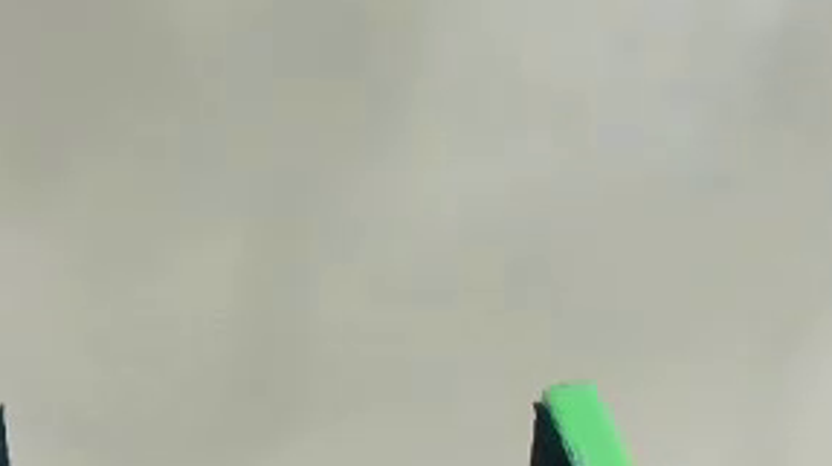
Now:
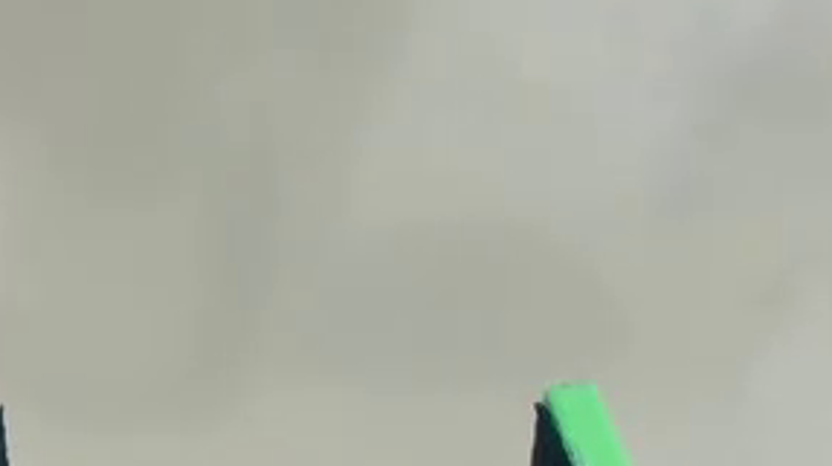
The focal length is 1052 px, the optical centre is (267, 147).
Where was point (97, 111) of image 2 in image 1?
[124, 157]
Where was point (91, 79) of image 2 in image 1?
[114, 126]
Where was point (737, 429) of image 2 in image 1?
[808, 398]
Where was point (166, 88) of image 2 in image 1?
[191, 126]
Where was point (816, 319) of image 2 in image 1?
out of view
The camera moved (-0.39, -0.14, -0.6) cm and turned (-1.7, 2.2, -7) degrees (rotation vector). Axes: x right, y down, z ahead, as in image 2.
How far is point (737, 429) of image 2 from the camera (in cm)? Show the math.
Match in image 1: (808, 398)
Lens distortion: too large to triangulate
Estimated depth ≈ 46.1 cm
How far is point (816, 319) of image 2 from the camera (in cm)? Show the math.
Match in image 1: out of view, so can't triangulate
Estimated depth ≈ 49.2 cm
